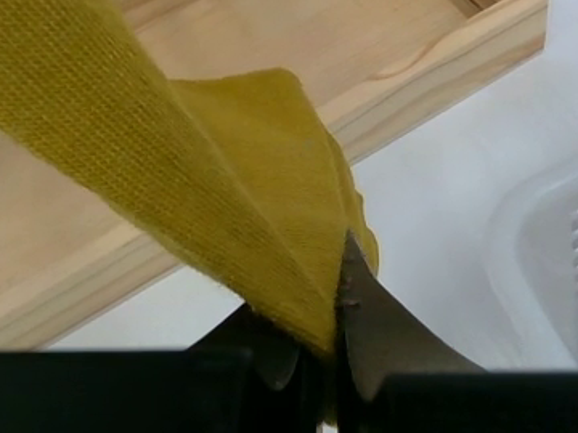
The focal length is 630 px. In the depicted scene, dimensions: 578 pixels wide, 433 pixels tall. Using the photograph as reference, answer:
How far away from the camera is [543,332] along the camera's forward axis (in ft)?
0.77

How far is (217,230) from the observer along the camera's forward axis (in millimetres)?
83

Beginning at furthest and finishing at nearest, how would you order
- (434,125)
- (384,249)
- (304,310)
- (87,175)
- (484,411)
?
1. (434,125)
2. (384,249)
3. (304,310)
4. (87,175)
5. (484,411)

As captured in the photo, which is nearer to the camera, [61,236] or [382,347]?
[382,347]

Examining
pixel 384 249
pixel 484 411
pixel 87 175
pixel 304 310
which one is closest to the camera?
pixel 484 411

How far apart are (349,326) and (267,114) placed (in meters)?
0.06

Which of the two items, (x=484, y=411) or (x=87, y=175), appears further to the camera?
(x=87, y=175)

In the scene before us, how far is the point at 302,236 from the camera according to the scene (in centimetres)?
11.0

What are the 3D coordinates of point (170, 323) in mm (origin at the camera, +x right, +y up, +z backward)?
(-72, -65, -396)

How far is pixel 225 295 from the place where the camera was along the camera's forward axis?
0.40 meters

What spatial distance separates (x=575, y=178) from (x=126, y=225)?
249mm

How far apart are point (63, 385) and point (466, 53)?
38.5 centimetres

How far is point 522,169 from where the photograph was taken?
1.246ft

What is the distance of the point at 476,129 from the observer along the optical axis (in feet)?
1.32

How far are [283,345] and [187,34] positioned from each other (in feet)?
1.53

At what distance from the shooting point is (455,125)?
407 millimetres

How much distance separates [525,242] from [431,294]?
108 millimetres

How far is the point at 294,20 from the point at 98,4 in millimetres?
440

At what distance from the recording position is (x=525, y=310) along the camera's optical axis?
9.51 inches

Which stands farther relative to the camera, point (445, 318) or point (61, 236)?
point (61, 236)

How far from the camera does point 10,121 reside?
67 millimetres

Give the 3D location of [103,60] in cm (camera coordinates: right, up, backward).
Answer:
(-2.0, 1.7, -6.8)

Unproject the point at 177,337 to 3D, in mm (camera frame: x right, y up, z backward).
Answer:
(-67, -73, -391)
